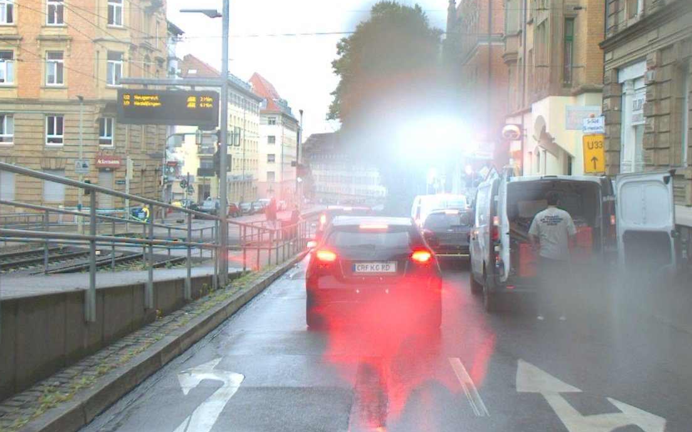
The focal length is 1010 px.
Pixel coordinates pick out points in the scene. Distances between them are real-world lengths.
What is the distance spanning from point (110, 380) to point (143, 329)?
2.89m

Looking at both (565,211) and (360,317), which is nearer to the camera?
(360,317)

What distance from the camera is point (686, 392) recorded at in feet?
28.7

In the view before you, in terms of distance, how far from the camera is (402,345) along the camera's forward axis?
487 inches

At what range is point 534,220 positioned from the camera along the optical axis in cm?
1648

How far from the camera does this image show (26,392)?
7410mm

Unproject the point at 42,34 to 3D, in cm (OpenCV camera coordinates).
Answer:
(-1942, -1108, 6401)

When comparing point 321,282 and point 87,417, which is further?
point 321,282

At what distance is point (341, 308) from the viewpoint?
40.9ft

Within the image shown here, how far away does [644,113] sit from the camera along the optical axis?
969 inches

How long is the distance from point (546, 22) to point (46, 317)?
1097 inches

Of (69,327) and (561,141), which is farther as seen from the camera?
(561,141)

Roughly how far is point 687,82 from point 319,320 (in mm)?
12664

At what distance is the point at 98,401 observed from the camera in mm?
7587

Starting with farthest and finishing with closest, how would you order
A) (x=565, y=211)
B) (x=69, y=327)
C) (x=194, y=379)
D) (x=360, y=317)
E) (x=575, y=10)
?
(x=575, y=10) → (x=565, y=211) → (x=360, y=317) → (x=194, y=379) → (x=69, y=327)

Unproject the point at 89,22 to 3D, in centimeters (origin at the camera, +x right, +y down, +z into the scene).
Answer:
(-1637, -1178, 6395)

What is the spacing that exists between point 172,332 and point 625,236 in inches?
267

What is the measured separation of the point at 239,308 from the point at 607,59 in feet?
53.1

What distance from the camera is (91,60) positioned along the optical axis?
63988 mm

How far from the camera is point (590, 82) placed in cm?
3082

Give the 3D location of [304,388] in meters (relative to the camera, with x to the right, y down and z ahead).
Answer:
(-0.36, 1.46, 8.99)

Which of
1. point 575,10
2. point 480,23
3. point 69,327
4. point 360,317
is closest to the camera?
point 69,327

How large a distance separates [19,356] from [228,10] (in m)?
10.3
